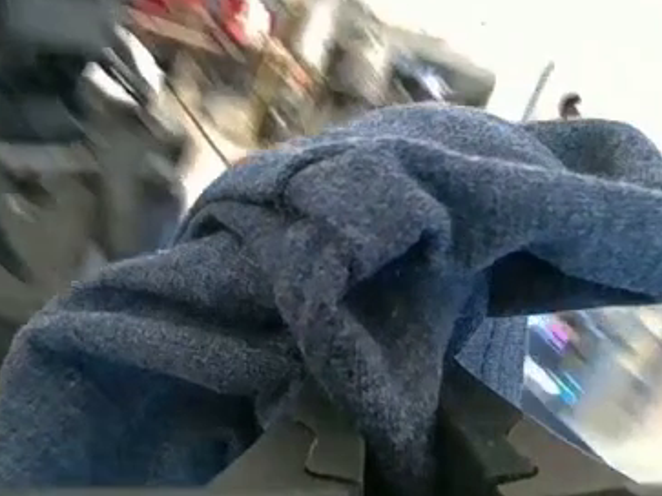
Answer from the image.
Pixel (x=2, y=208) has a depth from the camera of 29.4 centimeters.
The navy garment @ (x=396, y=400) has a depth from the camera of 7.5 centimeters.
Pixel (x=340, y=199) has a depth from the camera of 8.8 centimeters.
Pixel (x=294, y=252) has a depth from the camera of 8.8 centimeters.
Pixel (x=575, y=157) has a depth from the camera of 11.0 centimeters.
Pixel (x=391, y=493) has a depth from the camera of 7.4 centimeters.
